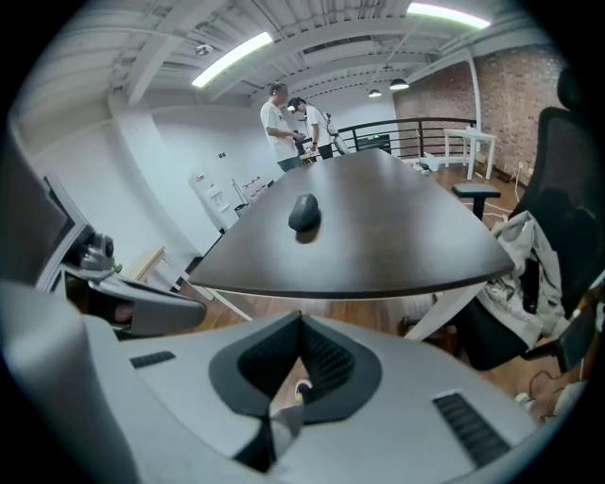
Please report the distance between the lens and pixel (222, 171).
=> That's 2659 millimeters.
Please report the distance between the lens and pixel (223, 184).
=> That's 2675 millimeters.
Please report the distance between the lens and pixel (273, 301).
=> That's 1111 millimeters.
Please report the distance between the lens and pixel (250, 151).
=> That's 3465 millimeters.
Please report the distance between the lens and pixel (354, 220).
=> That's 339 millimeters.
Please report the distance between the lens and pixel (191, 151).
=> That's 1981 millimeters.
